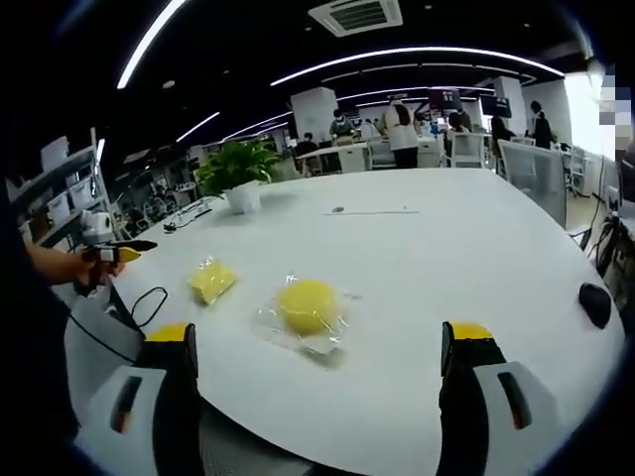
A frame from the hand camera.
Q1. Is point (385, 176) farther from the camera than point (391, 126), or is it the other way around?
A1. Point (391, 126) is deeper.

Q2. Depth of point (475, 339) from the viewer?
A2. The depth is 6.5 centimetres.

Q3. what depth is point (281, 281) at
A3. 39.2 centimetres from the camera.

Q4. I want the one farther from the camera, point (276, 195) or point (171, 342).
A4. It's point (276, 195).

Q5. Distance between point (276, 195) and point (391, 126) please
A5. ~208.2 centimetres

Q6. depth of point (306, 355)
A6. Around 23.4 centimetres.

